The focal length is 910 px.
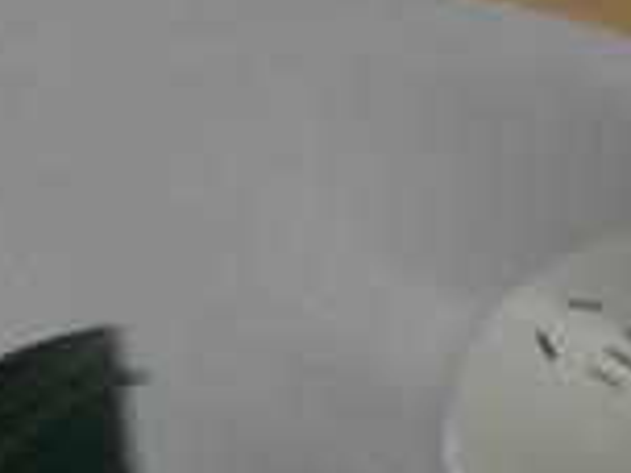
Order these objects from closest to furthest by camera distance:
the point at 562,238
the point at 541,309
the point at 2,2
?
the point at 541,309 < the point at 562,238 < the point at 2,2

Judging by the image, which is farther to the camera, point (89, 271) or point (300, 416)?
point (89, 271)

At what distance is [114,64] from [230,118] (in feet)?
0.190

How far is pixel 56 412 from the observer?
0.075 meters

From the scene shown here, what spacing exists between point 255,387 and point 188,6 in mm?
188

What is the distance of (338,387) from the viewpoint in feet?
0.723

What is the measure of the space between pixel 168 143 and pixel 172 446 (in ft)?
0.383

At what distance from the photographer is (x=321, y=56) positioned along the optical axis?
326mm

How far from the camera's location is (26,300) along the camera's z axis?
0.259 meters

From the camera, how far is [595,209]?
250 millimetres

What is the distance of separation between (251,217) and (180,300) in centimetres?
3.5

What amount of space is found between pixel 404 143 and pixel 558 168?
49mm

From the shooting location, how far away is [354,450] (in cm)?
20.6

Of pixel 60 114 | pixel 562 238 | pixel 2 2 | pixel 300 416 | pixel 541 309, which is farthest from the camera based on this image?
pixel 2 2

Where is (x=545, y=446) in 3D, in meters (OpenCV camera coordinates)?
(0.044, 0.040, 0.165)

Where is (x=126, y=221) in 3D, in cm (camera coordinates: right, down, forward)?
(-5.4, -0.4, 27.7)

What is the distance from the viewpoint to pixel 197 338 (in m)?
0.239

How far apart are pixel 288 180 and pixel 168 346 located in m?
0.067

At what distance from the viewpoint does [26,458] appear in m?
0.071

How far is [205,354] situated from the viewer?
23.5 centimetres

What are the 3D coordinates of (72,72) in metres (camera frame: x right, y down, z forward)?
(-0.083, -0.057, 0.339)

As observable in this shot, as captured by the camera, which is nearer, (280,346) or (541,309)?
(541,309)

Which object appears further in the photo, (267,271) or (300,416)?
(267,271)
